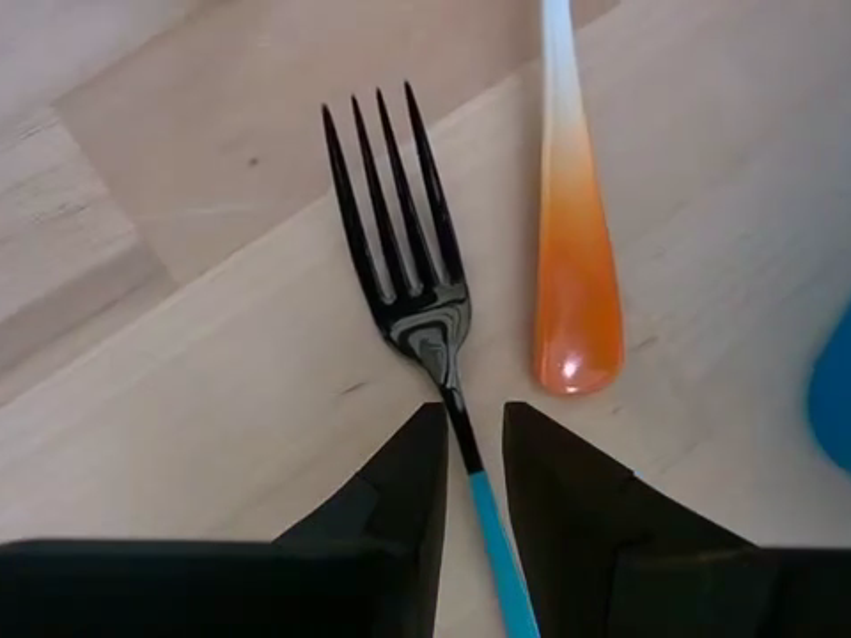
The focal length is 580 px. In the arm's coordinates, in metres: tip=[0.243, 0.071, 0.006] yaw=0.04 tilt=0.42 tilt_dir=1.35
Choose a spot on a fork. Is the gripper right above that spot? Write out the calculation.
Fork: pixel (422, 312)
Where the gripper would land: (456, 416)
Gap right in the image ≈ -0.007 m
Gap up in the image ≈ 0.022 m
Image right, in the arm's axes = (cos(yaw), sin(yaw)) = (cos(0.04), sin(0.04)) = (0.999, 0.040)
Image up, in the arm's axes = (-sin(yaw), cos(yaw)) = (-0.040, 0.999)
Move = gap right · image right + gap up · image up = -0.007 · (0.999, 0.040) + 0.022 · (-0.040, 0.999) = (-0.008, 0.022) m
New position = tip + move = (0.243, 0.071) + (-0.008, 0.022) = (0.235, 0.093) m
Distance to move = √((-0.008)² + 0.022²) = 0.023 m
Lined up (within 0.02 m)? 0.023 ≥ 0.02, so no
